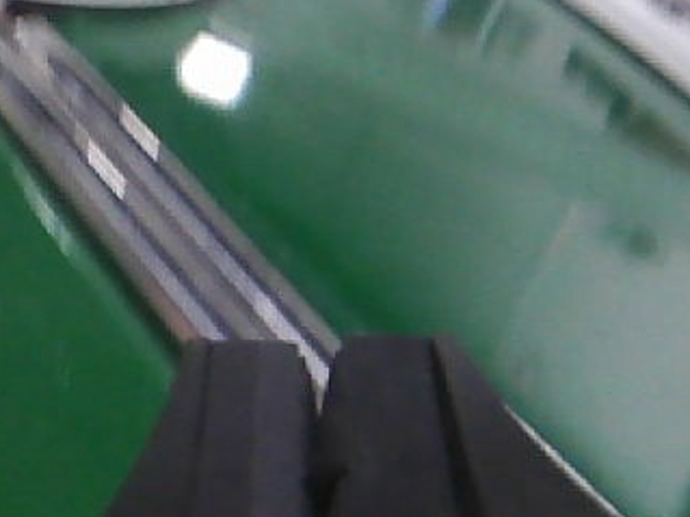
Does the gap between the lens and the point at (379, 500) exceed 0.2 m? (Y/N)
N
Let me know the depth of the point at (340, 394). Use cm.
10.6 cm
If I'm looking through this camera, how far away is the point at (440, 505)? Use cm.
9.4 cm
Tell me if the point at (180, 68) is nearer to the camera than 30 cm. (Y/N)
N
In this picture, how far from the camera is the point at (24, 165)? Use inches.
18.3 in
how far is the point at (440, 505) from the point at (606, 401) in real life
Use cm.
42.8 cm
